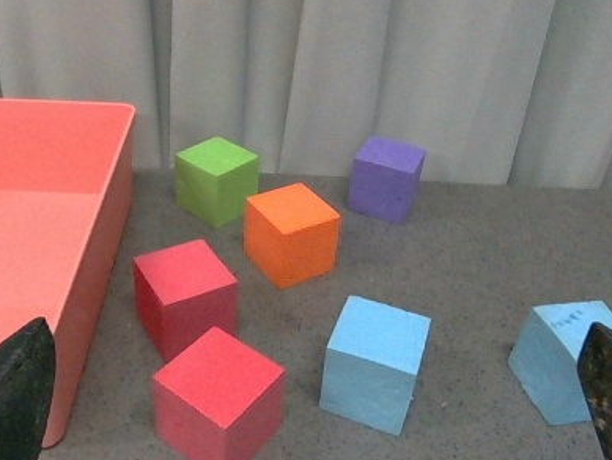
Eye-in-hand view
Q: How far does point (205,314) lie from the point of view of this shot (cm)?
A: about 45.6 cm
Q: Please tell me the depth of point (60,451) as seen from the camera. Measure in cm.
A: about 38.8 cm
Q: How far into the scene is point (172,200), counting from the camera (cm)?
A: about 65.1 cm
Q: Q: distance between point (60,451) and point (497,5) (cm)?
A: about 55.1 cm
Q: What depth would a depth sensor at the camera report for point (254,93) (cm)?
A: about 68.1 cm
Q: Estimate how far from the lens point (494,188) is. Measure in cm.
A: about 74.9 cm
